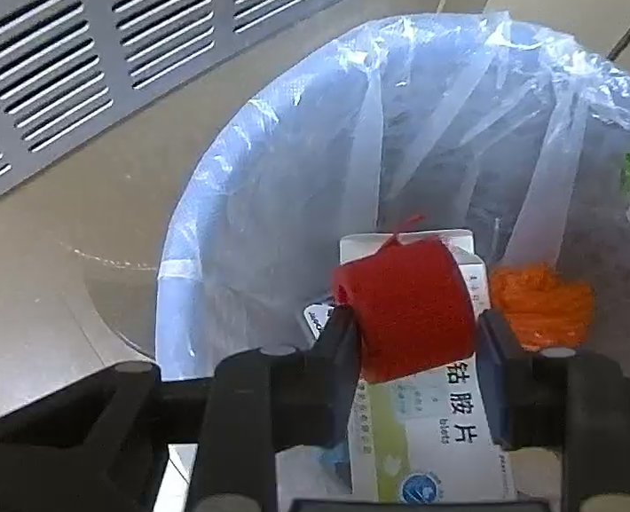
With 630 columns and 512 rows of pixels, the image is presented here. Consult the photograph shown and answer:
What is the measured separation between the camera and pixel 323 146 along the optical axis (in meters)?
0.265

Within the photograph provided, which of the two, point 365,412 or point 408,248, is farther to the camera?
point 365,412

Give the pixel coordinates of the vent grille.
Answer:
[84, 62]

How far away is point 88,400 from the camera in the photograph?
93 millimetres

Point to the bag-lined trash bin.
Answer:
(226,213)

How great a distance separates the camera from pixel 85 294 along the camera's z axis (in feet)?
0.959

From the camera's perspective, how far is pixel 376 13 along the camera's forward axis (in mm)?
250

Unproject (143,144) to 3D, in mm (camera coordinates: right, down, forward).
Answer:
(-60, -37, 221)

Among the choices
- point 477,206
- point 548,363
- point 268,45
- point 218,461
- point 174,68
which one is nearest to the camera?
point 218,461

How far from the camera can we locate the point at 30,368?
324mm

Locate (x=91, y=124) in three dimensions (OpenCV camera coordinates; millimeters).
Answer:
(-69, -38, 190)

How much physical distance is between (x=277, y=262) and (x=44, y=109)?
14.2 centimetres

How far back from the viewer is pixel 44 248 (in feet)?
0.770

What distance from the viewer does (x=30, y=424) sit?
0.278ft

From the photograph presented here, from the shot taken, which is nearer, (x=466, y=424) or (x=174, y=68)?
(x=174, y=68)

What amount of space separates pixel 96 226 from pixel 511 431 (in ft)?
0.618

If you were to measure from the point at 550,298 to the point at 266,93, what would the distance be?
0.583ft

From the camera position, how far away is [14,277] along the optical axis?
0.776 feet

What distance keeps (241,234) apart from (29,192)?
8.2cm
